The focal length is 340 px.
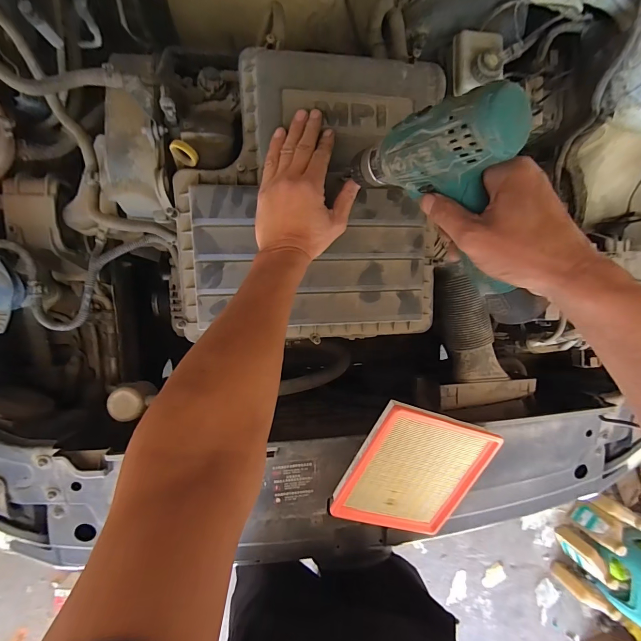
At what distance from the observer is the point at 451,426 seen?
48.6cm

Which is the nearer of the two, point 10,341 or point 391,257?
point 391,257

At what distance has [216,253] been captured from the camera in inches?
16.58

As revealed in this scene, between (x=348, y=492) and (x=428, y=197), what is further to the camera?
(x=348, y=492)

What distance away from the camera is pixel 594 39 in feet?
1.98

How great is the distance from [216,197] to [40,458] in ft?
1.38

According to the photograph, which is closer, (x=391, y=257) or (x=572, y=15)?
(x=391, y=257)

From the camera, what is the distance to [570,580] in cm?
139.8

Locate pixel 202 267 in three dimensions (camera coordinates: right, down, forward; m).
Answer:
(-0.148, -0.067, 0.424)

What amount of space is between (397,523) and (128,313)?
665 mm

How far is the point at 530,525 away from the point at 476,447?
4.524 ft

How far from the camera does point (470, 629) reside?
1.44 meters

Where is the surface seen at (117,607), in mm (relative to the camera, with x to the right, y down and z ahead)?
(-82, 116, 137)

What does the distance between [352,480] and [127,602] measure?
39.0cm

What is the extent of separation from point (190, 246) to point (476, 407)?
537 millimetres

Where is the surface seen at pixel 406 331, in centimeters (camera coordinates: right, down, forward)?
(12.6, 1.6, 49.6)

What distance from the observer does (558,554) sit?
4.874 ft

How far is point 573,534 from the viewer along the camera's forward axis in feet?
4.71

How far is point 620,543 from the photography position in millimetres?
1299

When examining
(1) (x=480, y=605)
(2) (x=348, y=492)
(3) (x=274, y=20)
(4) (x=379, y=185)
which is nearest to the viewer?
(4) (x=379, y=185)

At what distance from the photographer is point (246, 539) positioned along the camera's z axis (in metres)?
0.53

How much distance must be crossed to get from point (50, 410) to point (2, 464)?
3.62 inches

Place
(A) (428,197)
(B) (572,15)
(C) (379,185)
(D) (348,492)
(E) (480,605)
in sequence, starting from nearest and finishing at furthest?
(A) (428,197) < (C) (379,185) < (D) (348,492) < (B) (572,15) < (E) (480,605)
